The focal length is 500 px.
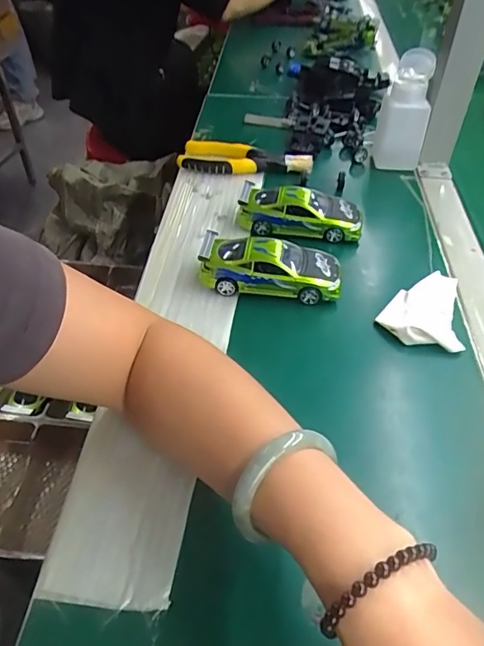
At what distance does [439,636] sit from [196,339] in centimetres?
20.7

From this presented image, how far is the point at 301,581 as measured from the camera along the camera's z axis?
0.947 feet

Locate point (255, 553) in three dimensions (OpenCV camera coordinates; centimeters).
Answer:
(0.8, 13.8, 29.8)

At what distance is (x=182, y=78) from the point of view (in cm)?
120.8

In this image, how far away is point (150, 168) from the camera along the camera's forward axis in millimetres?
1033

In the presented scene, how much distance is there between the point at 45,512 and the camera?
57.0 centimetres

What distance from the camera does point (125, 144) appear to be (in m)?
1.22

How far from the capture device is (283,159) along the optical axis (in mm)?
630

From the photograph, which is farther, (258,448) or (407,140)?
(407,140)

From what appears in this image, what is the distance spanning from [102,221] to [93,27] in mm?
525

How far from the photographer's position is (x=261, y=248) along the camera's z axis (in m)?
0.46

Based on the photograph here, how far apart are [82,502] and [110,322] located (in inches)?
4.71

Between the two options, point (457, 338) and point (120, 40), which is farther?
point (120, 40)

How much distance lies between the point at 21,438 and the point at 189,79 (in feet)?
3.21

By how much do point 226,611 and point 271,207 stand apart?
1.232 ft

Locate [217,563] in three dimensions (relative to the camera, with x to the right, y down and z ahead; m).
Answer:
(-0.015, 0.143, 0.297)

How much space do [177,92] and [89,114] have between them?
0.22m

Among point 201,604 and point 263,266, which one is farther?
point 263,266

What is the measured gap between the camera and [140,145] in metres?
1.22

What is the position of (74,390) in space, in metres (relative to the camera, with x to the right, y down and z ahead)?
(-0.103, 0.042, 0.308)

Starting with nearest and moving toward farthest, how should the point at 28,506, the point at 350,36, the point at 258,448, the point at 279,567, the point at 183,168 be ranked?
the point at 258,448 < the point at 279,567 < the point at 28,506 < the point at 183,168 < the point at 350,36

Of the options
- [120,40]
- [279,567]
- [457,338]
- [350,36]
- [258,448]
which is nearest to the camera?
[258,448]

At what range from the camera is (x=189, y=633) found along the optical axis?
27.7 centimetres
